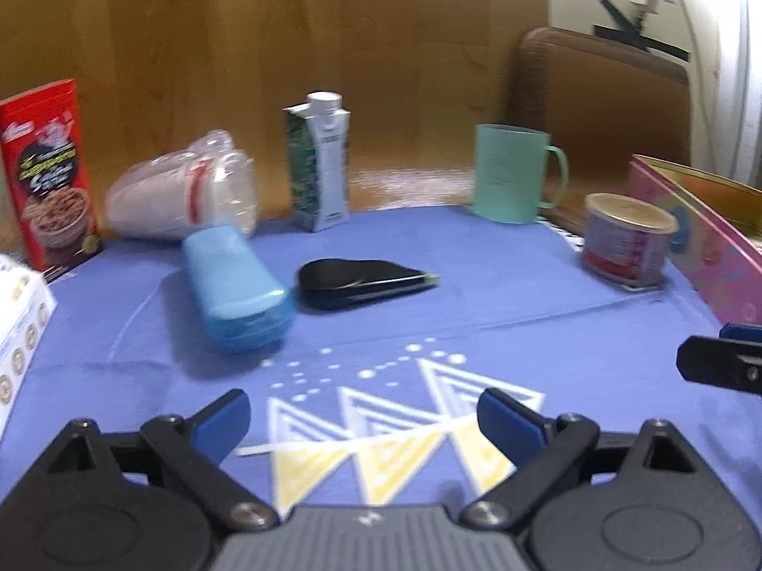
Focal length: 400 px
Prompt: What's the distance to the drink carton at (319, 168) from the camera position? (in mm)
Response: 344 mm

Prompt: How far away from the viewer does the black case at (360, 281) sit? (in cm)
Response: 25.7 cm

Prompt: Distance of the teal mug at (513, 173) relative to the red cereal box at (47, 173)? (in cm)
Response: 45.0 cm

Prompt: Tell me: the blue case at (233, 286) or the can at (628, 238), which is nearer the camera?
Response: the blue case

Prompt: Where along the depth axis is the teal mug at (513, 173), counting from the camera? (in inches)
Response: 14.6 in

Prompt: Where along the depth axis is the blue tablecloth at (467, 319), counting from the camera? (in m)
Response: 0.245 m

